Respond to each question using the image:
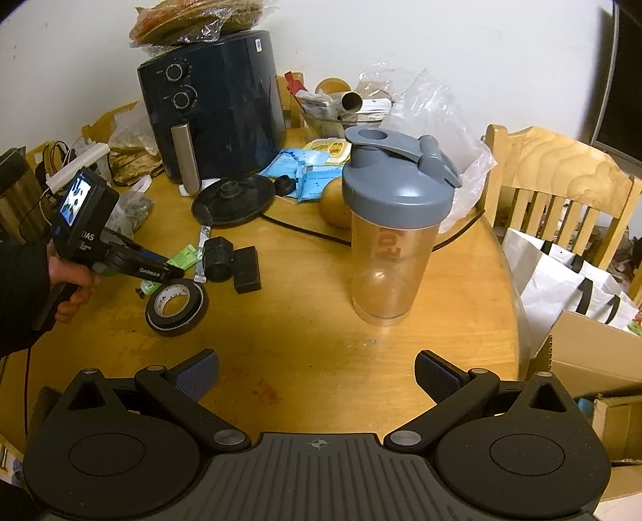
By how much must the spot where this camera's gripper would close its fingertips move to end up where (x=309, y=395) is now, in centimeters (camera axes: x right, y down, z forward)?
(-0.8, 6.9, 6.5)

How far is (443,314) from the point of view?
23.0 centimetres

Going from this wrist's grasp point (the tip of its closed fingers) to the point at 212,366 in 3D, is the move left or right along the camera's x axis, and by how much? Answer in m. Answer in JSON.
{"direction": "left", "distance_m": 0.052}

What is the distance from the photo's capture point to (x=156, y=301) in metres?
0.230

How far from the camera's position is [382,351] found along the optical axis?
0.703 ft

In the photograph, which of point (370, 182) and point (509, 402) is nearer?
point (509, 402)

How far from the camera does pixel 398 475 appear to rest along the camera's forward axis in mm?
39

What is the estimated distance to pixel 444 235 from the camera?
287 millimetres

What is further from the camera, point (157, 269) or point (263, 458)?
point (157, 269)

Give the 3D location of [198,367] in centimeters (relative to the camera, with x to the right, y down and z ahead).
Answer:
(-5.2, 4.3, 9.6)

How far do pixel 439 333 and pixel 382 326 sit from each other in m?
0.059

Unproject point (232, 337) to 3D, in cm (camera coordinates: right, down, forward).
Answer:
(-8.1, 6.4, 22.6)

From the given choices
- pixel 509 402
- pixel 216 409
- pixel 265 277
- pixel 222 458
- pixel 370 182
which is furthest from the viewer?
pixel 265 277

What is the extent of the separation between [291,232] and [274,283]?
0.238 ft

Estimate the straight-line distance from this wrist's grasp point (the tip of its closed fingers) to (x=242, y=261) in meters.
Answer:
0.165

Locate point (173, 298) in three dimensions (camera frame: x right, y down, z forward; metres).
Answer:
(-0.160, 0.031, 0.247)

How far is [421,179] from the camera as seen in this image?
0.120 metres

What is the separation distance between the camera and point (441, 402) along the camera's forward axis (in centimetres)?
6.4

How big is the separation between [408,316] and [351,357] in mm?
70

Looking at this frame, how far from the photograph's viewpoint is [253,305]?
0.807 ft

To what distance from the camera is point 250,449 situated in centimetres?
4.8

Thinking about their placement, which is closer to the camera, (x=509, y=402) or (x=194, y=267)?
(x=509, y=402)

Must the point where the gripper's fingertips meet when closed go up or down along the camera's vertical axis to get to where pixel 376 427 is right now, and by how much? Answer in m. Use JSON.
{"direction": "down", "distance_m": 0.095}

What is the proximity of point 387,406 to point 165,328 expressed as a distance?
0.224 metres

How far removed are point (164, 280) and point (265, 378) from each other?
0.153 meters

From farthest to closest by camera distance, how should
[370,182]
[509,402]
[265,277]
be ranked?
[265,277] → [370,182] → [509,402]

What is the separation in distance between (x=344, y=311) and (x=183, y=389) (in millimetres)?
176
